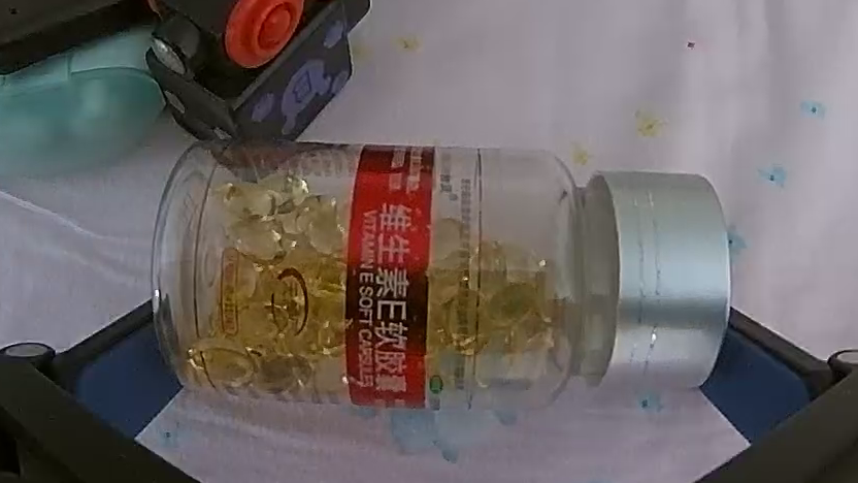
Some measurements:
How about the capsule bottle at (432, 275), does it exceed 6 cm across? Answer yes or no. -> no
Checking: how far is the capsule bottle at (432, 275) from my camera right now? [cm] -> ~10.8 cm
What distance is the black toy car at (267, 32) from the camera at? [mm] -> ~138 mm
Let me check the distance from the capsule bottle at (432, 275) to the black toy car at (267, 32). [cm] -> ~5.8 cm
